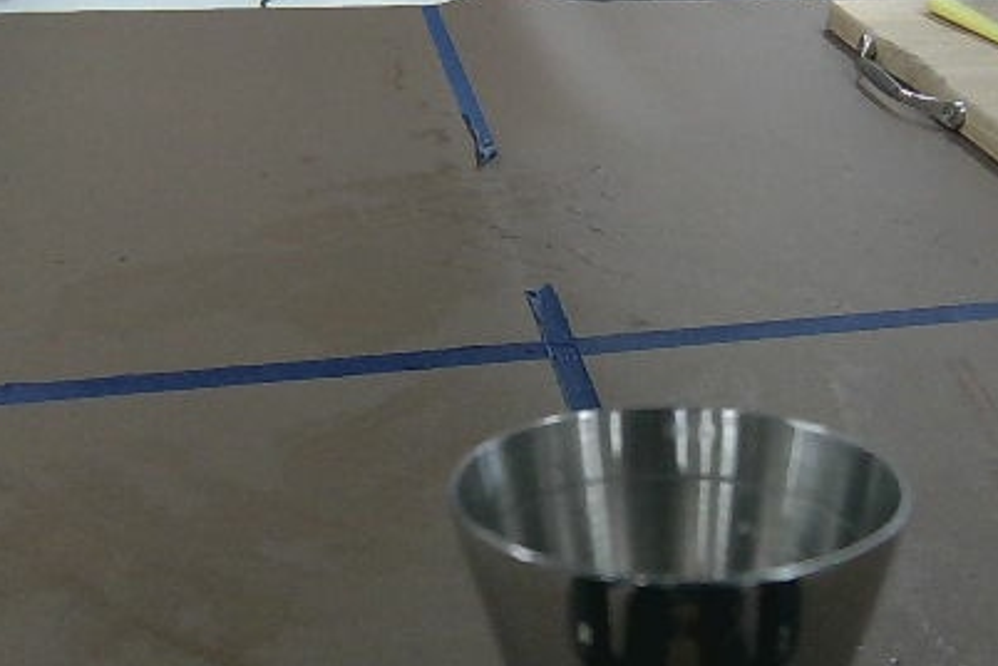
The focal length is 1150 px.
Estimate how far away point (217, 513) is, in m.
0.300
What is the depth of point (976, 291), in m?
0.426
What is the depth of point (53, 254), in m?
0.419
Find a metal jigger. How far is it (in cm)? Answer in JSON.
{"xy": [671, 617], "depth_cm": 16.9}
